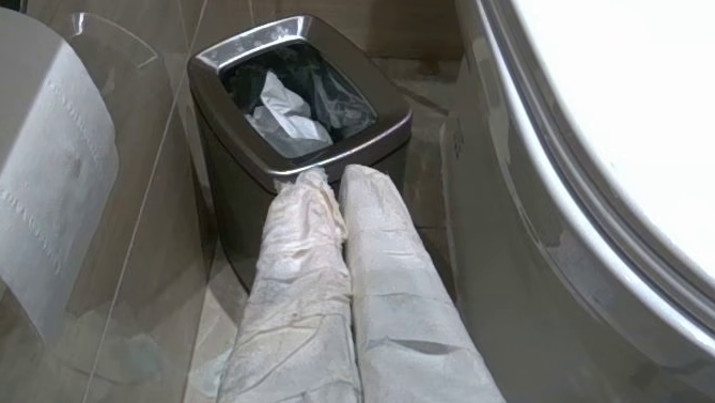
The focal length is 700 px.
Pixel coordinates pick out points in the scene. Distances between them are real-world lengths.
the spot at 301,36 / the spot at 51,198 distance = 57 centimetres.
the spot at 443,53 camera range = 116 centimetres.
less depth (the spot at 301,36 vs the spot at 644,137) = The spot at 644,137.
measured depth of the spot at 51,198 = 22 centimetres.
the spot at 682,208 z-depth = 40 centimetres.
